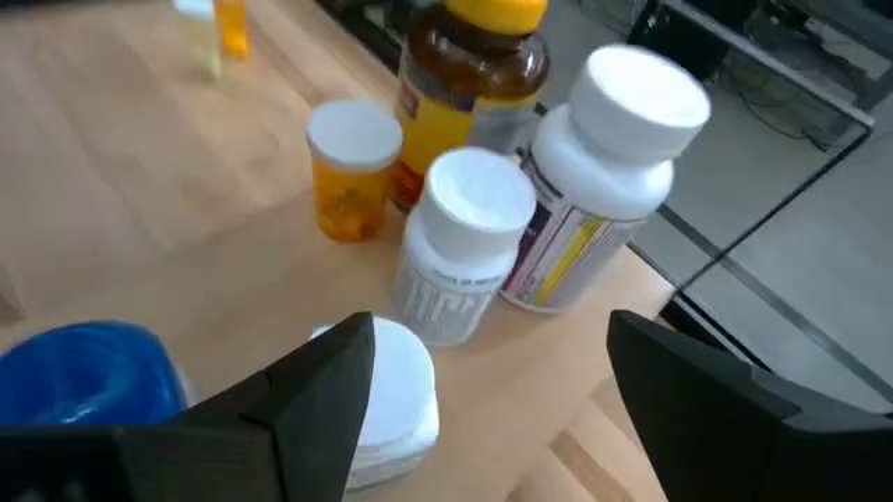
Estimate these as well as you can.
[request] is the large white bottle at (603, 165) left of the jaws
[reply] Nope.
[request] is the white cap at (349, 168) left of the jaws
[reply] Yep.
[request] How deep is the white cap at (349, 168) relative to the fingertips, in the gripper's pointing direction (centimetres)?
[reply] 11.1 centimetres ahead.
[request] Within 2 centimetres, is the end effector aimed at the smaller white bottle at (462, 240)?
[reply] Yep.
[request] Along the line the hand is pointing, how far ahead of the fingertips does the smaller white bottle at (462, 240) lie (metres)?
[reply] About 0.067 metres.
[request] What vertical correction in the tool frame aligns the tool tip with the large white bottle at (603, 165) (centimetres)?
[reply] The gripper should go 2.4 centimetres up.
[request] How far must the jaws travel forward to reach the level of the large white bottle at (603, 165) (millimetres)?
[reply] Estimated 87 millimetres.
